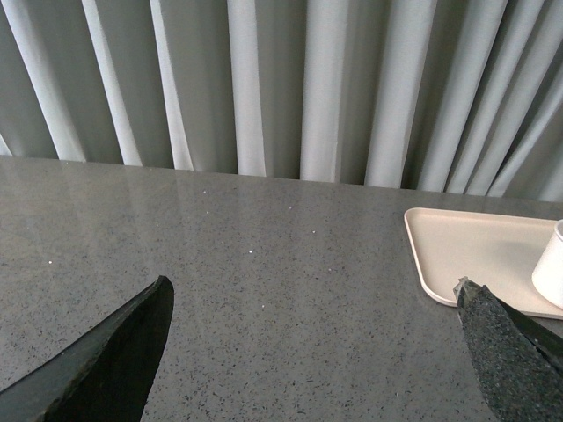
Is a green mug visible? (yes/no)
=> No
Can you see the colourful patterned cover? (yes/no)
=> No
